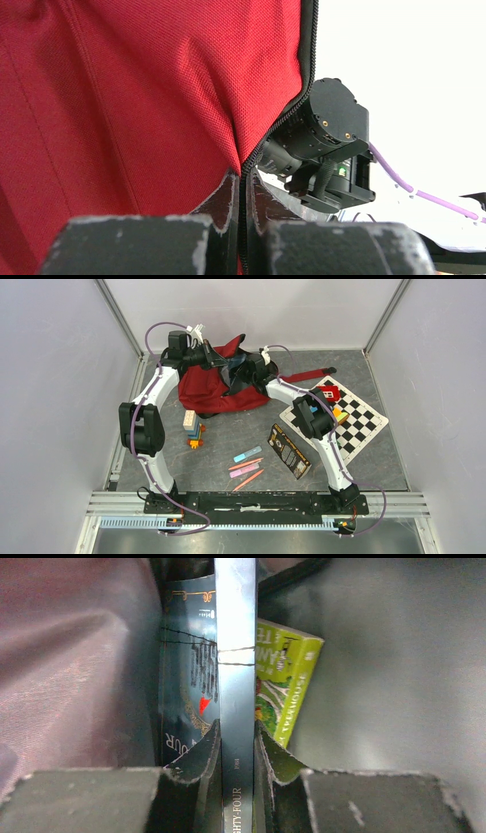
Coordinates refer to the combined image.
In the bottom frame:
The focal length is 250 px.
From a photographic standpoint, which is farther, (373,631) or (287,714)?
(287,714)

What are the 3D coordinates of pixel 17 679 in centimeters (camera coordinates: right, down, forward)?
(-11.2, -0.8, 12.2)

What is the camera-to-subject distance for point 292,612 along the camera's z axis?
0.198 m

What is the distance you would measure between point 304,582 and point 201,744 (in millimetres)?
153

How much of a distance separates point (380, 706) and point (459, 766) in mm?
45

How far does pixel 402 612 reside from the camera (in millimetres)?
136

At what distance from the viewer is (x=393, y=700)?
0.139 m

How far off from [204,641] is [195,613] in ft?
0.068

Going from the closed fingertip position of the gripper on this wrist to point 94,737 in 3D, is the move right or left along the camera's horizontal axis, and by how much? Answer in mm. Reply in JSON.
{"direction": "left", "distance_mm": 78}

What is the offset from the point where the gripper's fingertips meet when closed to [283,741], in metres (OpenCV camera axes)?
(0.036, 0.020, 0.052)

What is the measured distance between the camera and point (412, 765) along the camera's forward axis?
133 mm

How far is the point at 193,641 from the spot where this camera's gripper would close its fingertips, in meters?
0.067

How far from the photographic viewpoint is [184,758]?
88mm

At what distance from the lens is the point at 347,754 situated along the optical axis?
0.535 ft

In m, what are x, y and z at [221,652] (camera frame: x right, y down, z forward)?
(-0.008, -0.017, 0.098)

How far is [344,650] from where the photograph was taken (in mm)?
162

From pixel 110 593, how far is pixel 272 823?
145 millimetres

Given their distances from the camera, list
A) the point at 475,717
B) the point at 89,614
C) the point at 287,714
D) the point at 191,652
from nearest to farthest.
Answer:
the point at 475,717, the point at 89,614, the point at 191,652, the point at 287,714

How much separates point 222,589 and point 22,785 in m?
0.080

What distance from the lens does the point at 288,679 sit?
18.5 centimetres

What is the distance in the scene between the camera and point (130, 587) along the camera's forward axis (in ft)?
0.480

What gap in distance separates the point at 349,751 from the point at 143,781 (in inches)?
6.14

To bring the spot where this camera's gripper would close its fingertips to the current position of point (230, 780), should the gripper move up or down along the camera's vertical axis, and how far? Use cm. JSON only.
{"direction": "down", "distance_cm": 2.2}

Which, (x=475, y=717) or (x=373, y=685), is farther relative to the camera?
(x=373, y=685)

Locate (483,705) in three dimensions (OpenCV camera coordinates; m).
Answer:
(0.109, 0.004, 0.111)

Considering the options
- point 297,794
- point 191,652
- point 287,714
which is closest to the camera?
point 297,794

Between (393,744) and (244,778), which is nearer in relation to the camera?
(244,778)
